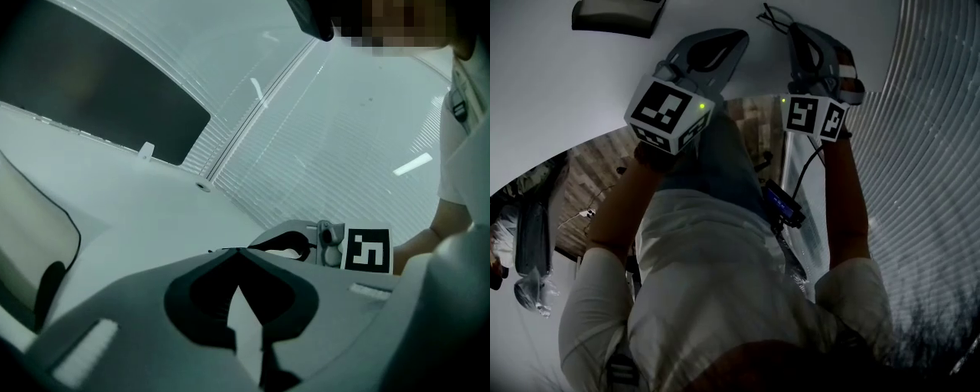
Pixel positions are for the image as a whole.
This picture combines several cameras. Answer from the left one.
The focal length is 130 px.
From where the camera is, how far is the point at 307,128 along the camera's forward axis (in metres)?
0.52

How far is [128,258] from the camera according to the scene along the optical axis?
112 mm

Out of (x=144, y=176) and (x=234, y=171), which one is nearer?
(x=144, y=176)

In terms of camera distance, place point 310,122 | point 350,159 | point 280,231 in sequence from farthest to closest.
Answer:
point 310,122 > point 350,159 > point 280,231

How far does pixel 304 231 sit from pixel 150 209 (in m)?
0.27

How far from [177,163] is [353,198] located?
2.336ft

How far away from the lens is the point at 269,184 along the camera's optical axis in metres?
0.57

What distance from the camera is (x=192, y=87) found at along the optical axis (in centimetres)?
33.6

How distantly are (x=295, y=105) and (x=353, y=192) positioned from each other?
512 mm

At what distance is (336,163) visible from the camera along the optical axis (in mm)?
463

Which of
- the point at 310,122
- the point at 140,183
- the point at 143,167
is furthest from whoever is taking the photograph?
the point at 310,122

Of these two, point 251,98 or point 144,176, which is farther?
point 251,98

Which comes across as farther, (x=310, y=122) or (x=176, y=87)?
(x=310, y=122)

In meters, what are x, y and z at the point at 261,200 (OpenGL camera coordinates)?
(0.075, -0.019, -0.575)

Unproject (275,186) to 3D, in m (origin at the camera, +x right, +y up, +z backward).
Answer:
(0.137, 0.041, -0.557)

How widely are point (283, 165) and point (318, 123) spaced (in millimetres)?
273

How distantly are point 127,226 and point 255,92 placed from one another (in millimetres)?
759

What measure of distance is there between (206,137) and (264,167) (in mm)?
304

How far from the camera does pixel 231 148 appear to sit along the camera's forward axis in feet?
2.10

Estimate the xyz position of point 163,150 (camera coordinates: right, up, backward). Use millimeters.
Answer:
(-278, 152, -366)

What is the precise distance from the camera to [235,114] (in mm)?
553

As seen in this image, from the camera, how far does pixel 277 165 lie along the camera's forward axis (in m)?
0.56

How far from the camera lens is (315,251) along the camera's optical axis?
0.16 metres
